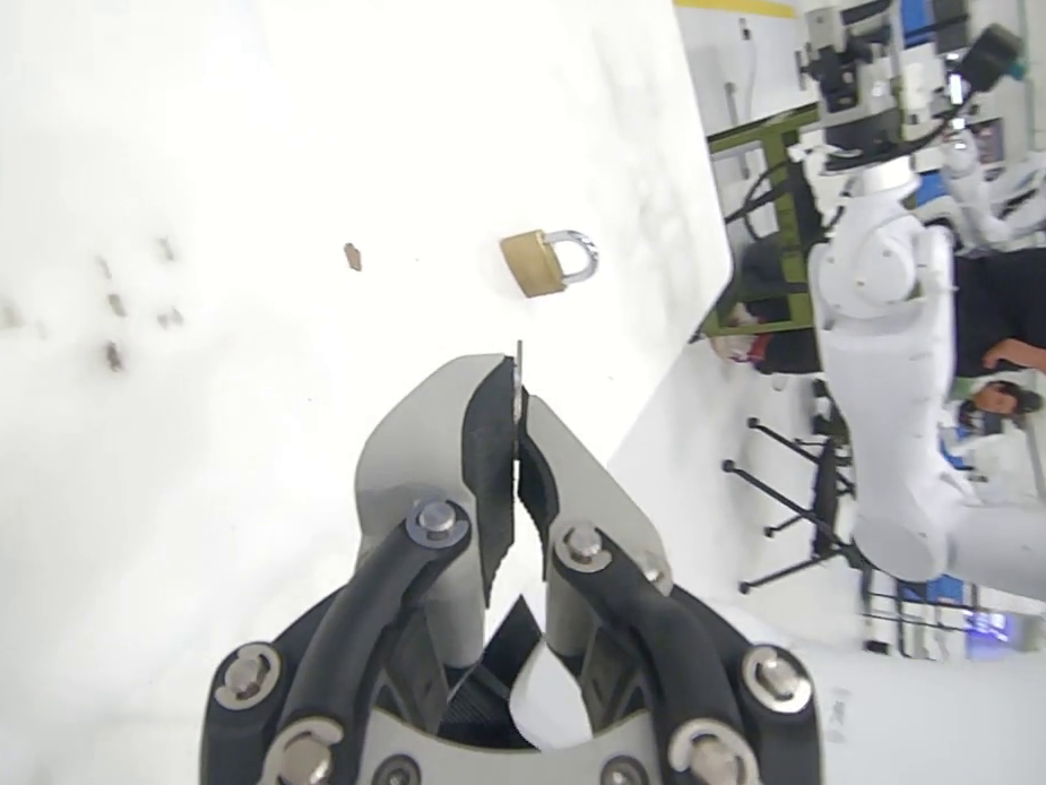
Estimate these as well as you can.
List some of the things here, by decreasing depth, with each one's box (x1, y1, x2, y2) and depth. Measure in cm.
- black stool: [721, 417, 862, 595], 264.3 cm
- brass padlock: [500, 231, 598, 297], 35.9 cm

